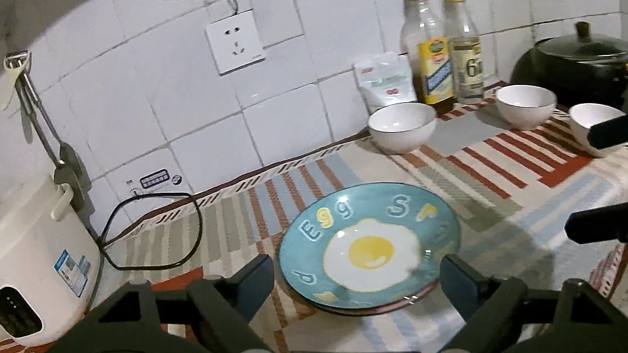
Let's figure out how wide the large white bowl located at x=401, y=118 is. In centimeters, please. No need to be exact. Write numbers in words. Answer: eleven centimetres
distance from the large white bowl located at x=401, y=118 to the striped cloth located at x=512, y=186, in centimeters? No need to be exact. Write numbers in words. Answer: twenty-five centimetres
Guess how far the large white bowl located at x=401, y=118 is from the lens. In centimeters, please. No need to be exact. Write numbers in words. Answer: sixty-two centimetres
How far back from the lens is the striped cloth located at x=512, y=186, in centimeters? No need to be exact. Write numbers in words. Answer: forty-five centimetres
